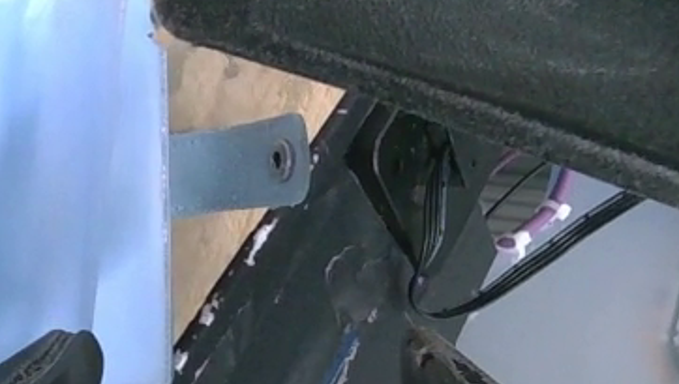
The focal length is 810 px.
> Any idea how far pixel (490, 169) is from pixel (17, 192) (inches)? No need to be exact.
9 in.
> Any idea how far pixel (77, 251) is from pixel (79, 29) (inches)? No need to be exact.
2 in.
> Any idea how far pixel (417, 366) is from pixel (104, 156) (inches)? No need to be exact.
3 in.
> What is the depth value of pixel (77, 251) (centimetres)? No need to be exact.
17 cm.
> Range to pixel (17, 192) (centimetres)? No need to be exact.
16 cm.
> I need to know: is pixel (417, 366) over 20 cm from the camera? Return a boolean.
False
